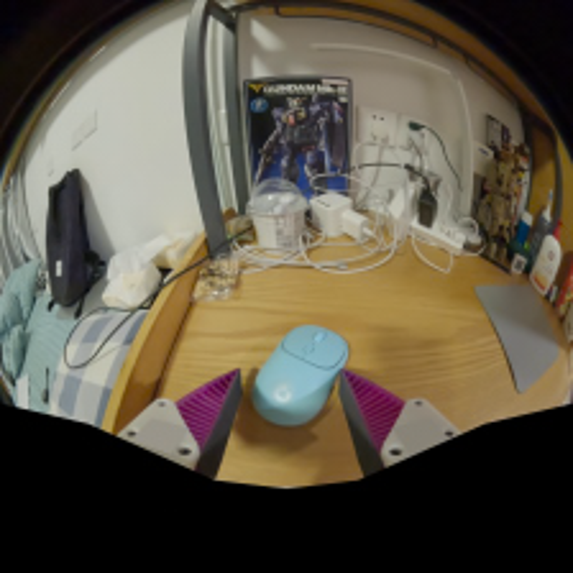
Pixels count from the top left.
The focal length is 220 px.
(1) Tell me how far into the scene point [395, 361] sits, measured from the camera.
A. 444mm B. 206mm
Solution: B
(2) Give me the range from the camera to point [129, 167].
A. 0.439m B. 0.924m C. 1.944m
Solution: A
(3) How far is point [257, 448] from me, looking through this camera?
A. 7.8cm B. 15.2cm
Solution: B
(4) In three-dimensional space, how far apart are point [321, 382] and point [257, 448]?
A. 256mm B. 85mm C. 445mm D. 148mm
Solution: B
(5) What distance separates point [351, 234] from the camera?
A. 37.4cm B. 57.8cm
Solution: A
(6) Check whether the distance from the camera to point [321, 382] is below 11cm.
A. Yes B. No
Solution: B
